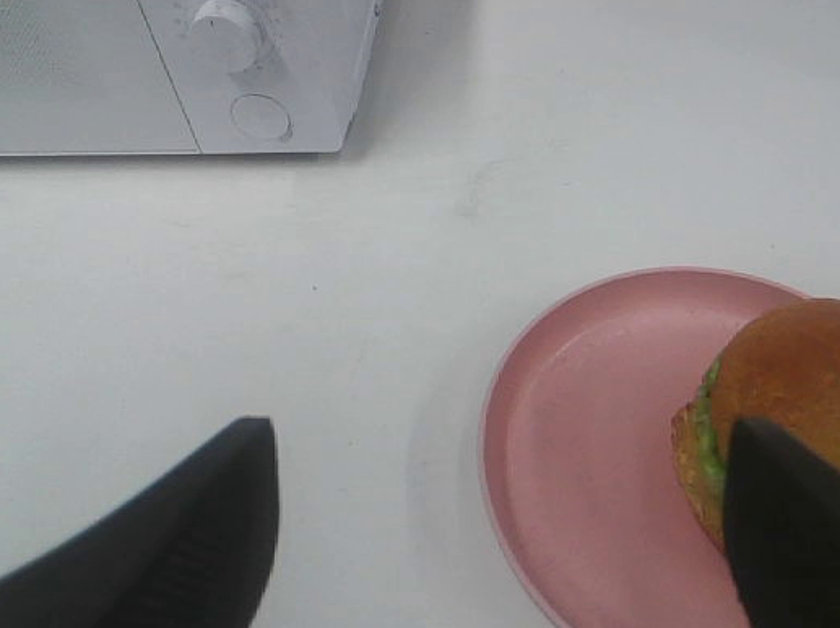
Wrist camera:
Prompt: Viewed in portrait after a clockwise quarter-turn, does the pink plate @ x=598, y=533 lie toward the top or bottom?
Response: bottom

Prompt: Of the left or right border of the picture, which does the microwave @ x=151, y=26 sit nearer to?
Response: left

